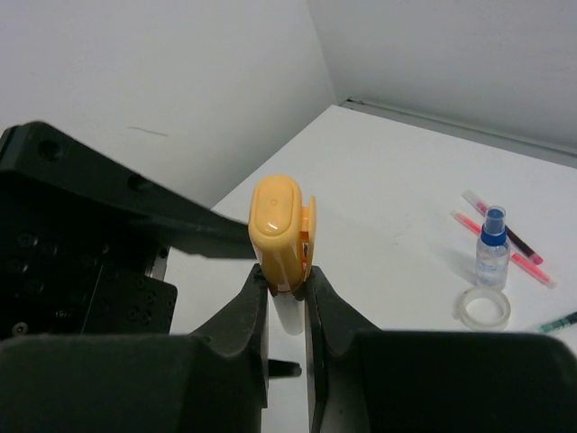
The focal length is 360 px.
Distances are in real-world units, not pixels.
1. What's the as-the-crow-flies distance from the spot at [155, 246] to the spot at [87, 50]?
~21.1 in
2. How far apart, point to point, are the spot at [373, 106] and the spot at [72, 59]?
~22.7 in
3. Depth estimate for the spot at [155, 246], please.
~7.1 in
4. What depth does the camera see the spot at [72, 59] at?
~21.7 in
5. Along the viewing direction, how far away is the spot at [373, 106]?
~31.0 in
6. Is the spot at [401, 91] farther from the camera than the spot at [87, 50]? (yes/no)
yes
